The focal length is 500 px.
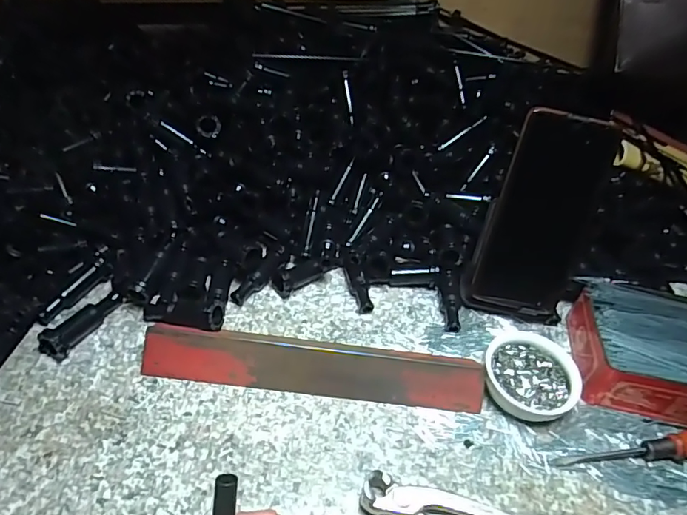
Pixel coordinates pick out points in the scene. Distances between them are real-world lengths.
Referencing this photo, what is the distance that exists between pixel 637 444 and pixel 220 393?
1.040 ft

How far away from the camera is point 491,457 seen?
366 mm

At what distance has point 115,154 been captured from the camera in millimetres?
484

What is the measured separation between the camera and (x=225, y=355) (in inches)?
15.10

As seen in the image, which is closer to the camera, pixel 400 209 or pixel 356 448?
pixel 356 448

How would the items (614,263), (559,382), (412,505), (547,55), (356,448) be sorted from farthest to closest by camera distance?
(547,55)
(614,263)
(559,382)
(356,448)
(412,505)

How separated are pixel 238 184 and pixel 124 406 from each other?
0.222 m

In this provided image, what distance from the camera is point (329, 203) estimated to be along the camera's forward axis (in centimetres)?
50.9

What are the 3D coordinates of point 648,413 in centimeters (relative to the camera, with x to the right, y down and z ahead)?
(24.5, 12.6, 40.4)

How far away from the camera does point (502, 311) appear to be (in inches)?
18.07

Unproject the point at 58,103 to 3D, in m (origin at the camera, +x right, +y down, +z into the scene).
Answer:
(-0.300, -0.162, 0.529)

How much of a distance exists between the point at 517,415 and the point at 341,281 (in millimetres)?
190

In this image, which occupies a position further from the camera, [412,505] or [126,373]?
[126,373]

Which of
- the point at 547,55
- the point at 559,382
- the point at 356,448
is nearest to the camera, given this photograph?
the point at 356,448

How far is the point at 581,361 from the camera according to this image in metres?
0.422

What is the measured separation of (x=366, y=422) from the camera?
37.6cm

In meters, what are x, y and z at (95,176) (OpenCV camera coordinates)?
(-0.229, -0.075, 0.466)

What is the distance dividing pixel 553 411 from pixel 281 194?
0.307m

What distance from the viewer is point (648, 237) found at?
0.509 m

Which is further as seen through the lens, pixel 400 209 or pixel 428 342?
pixel 400 209

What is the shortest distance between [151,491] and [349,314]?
0.206m

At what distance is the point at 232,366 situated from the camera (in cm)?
38.3

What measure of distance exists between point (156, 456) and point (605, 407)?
344mm
